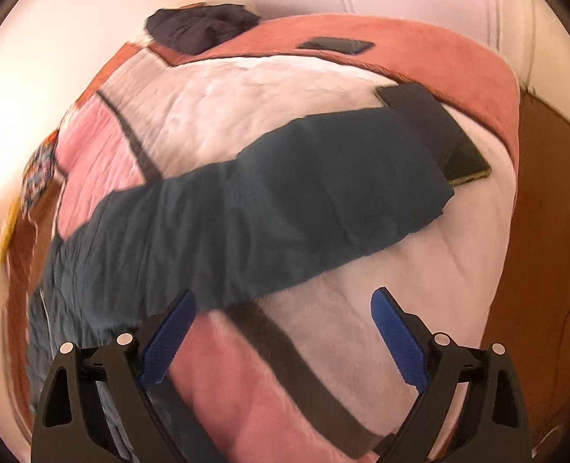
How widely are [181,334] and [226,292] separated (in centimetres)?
7.2

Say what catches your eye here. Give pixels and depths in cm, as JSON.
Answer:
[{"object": "bed blanket", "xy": [283, 97], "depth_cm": 26.6}]

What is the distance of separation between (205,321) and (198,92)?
0.435 m

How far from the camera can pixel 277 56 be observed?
34.1 centimetres

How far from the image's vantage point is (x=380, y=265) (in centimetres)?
14.8

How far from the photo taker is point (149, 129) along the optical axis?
0.394 metres

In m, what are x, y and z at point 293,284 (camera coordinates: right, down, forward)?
(0.006, 0.036, 0.158)

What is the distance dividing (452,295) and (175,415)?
21.2 cm

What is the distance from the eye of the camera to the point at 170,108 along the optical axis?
40.6 centimetres

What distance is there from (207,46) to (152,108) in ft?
1.391

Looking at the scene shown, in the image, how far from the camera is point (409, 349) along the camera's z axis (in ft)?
0.225

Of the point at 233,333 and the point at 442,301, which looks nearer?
the point at 442,301

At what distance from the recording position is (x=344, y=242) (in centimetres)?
14.7

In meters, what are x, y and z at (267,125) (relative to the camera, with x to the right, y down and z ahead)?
(-0.020, -0.122, 0.249)

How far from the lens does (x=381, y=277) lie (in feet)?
0.475

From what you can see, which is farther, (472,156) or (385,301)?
(472,156)

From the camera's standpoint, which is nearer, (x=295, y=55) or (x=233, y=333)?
(x=233, y=333)

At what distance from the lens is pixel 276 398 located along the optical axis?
0.432ft
